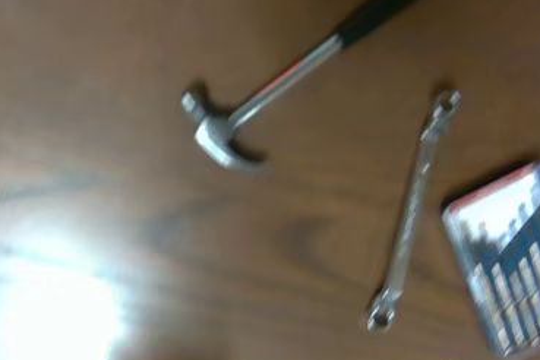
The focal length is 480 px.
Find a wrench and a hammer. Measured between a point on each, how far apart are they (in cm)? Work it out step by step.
Wrench: at (382, 310), depth ≈ 34.2 cm
Hammer: at (220, 125), depth ≈ 30.3 cm
Offset in the image plane ≈ 17.2 cm
Depth offset = 34.2 - 30.3 = 3.9 cm
Straight-line distance = √(offset in the image plane² + depth offset²) = √(17.2² + 3.9²) = 17.6 cm
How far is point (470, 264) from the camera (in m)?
0.334
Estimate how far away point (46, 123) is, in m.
0.300
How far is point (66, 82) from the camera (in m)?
0.294
